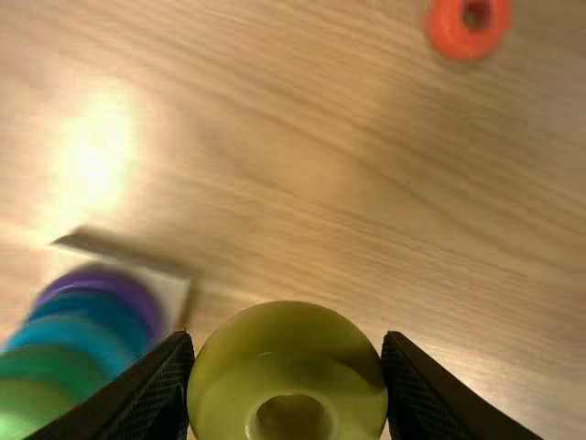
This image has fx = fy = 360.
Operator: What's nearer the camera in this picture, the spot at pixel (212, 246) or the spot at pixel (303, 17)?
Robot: the spot at pixel (303, 17)
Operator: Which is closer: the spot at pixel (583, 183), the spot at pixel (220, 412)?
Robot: the spot at pixel (220, 412)
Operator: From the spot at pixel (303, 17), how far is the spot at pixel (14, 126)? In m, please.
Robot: 0.181 metres
